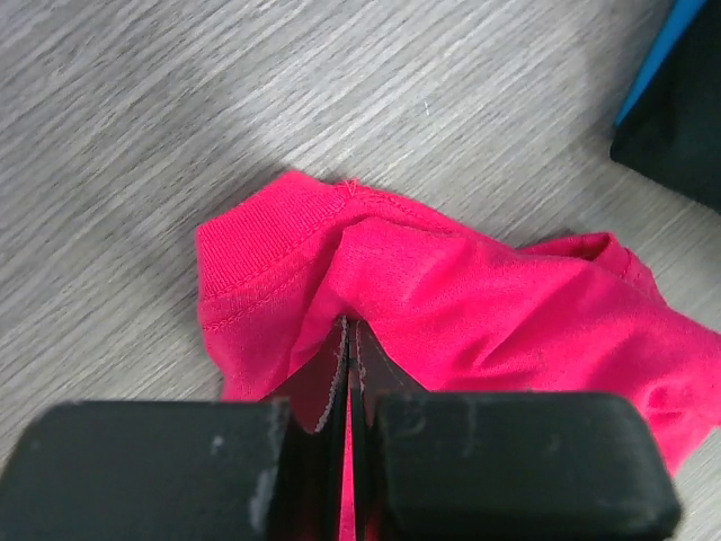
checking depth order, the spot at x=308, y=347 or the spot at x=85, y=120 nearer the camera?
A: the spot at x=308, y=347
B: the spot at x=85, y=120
B: the spot at x=85, y=120

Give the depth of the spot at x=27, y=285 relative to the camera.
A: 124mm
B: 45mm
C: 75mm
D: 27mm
A: 124mm

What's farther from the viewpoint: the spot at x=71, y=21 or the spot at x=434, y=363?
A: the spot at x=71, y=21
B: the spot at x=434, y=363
B: the spot at x=434, y=363

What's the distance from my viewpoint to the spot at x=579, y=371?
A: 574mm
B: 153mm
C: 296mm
B: 153mm

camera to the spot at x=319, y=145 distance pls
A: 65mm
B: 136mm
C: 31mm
B: 136mm

